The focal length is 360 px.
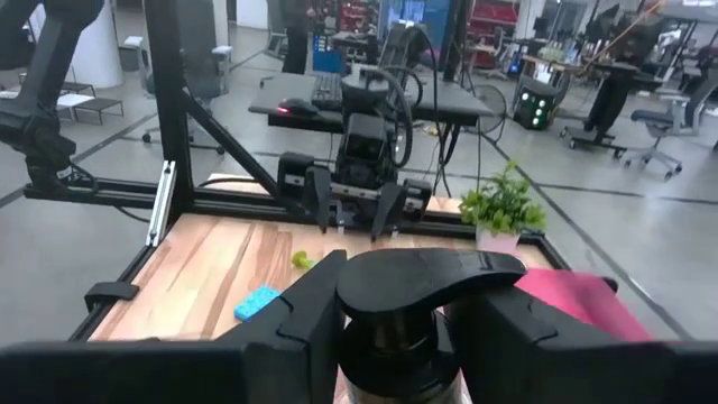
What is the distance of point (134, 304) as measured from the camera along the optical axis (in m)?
0.50

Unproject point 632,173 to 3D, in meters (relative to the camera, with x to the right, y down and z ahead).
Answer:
(3.106, -0.365, 4.075)

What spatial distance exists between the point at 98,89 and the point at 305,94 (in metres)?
3.35

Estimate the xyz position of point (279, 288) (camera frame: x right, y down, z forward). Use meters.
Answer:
(-0.121, 0.130, 0.567)

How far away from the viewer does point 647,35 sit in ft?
13.28

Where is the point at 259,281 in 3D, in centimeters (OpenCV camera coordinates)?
(-15.4, 11.9, 57.6)

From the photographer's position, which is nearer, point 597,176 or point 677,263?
point 677,263

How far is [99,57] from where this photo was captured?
3370 millimetres

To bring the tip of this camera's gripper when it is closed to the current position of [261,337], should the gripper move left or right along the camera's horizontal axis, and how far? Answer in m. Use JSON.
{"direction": "left", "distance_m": 0.026}

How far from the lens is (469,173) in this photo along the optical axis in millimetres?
3430

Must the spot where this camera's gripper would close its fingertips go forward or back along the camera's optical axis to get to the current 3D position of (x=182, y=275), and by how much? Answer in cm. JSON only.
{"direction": "forward", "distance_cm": 45.4}

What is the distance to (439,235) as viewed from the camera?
749mm

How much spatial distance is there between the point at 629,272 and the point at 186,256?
9.034ft

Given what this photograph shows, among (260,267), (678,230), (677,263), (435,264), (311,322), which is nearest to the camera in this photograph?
(311,322)

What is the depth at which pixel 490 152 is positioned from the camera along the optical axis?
159.61 inches

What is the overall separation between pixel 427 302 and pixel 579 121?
5795 millimetres

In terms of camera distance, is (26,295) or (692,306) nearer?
(26,295)

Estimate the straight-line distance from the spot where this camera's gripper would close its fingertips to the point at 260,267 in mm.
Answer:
532

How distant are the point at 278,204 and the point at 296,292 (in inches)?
26.86

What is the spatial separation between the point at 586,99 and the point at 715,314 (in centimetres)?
370.4

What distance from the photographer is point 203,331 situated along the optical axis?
0.48 meters

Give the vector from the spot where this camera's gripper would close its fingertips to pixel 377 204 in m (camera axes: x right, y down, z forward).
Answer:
(0.015, -0.020, 0.351)

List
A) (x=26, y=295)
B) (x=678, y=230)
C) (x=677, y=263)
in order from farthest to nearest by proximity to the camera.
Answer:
1. (x=678, y=230)
2. (x=677, y=263)
3. (x=26, y=295)

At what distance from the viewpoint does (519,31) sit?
4.81 meters

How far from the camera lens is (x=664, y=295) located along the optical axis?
2193mm

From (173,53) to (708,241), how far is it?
388.1 centimetres
